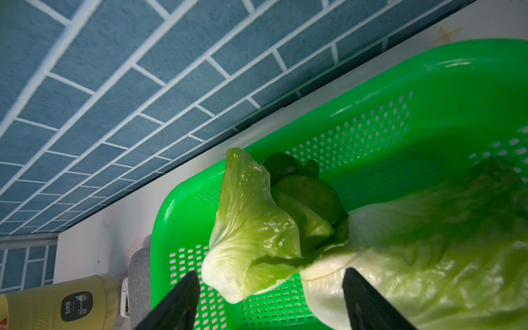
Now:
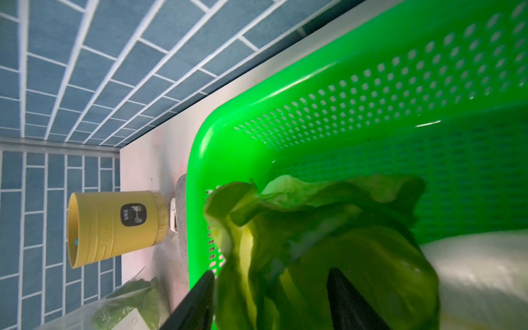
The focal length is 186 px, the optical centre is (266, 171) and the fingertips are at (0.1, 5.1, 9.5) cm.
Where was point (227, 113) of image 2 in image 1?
[188, 187]
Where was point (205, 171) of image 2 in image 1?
[168, 237]
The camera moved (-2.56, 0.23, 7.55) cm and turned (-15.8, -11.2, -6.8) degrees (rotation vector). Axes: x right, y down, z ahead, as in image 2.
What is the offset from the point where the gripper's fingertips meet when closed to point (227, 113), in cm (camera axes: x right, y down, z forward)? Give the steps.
In image 1: (188, 187)
Lens distortion: small, but non-square pixels can throw off triangulation
Depth by eye ≈ 16.3 cm
Right of the camera ≈ -3.4 cm
Down from the camera ≈ -4.7 cm
From the fingertips = (right, down, depth) - fingertips = (-3.4, -4.7, 16.3) - (0.1, 5.1, 9.5) = (-3.5, -9.8, 6.8) cm
Between the fingers? no
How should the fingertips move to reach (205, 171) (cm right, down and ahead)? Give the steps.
In image 1: (168, 237)
Lens distortion: small
With the camera's turn undone = (168, 237) rotated by (15.8, 11.2, 6.8) degrees = (211, 172)
Parallax in x = 211 - 205 = 6 px, too small to triangulate
Depth by eye ≈ 19.0 cm
Right of the camera = (x - centre x) * depth / focal length = (205 - 266) * 19.0 / 186 = -6.2 cm
Down from the camera = (y - centre y) * depth / focal length = (171 - 171) * 19.0 / 186 = 0.0 cm
From the fingertips = (right, down, depth) - fingertips = (-6.2, 0.0, 19.0) - (0.1, 5.1, 9.5) = (-6.3, -5.1, 9.5) cm
Between the fingers? no
